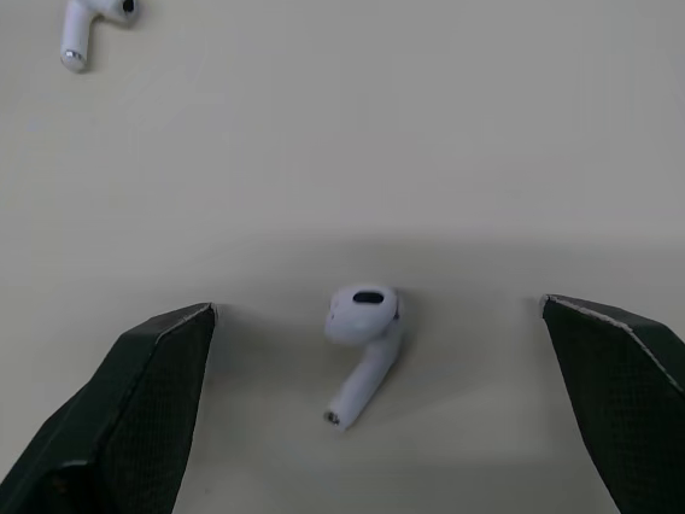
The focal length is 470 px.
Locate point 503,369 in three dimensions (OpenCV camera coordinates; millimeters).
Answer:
(35, 24, 101)

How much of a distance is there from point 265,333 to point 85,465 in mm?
49

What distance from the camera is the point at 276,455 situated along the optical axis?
0.313 ft

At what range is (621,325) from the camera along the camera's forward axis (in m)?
0.074

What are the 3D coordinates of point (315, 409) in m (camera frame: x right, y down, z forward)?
(-0.006, 0.032, 0.098)

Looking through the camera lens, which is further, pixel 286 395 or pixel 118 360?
pixel 286 395

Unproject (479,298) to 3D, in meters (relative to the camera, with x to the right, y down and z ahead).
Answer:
(0.030, 0.009, 0.103)

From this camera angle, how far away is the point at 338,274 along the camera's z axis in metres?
0.102

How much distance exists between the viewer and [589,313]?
84 millimetres

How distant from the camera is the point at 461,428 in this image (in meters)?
0.098

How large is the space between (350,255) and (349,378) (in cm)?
2.6

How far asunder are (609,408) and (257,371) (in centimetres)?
6.6

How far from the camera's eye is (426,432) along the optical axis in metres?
0.098

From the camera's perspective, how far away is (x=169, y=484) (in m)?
0.073

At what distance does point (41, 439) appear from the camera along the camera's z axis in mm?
58

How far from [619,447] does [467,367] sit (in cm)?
3.3

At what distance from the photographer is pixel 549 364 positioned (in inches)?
4.02

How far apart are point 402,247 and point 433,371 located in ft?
0.089

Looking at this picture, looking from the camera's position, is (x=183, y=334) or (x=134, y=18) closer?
(x=183, y=334)
